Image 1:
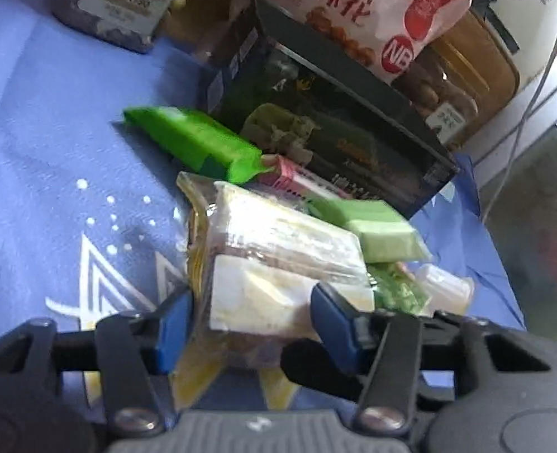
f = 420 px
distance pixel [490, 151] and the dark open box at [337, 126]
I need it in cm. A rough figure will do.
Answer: 52
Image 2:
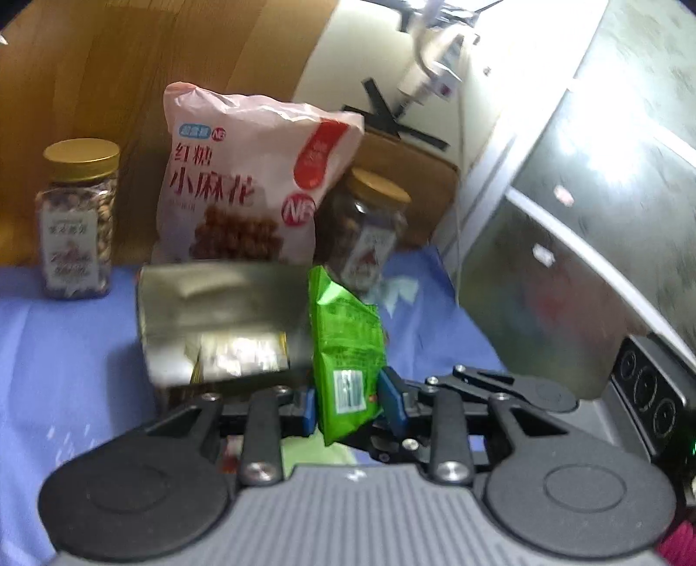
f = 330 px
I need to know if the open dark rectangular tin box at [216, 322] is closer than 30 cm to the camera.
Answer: Yes.
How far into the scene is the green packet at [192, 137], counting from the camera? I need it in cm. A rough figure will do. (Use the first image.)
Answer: 22
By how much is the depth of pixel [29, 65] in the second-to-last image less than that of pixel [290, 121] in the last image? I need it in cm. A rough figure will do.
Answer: 11
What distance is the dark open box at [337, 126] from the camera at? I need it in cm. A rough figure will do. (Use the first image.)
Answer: 28
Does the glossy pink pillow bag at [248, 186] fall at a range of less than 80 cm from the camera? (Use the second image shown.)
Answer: Yes.
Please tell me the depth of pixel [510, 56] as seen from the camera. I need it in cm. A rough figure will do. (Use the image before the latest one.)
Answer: 55
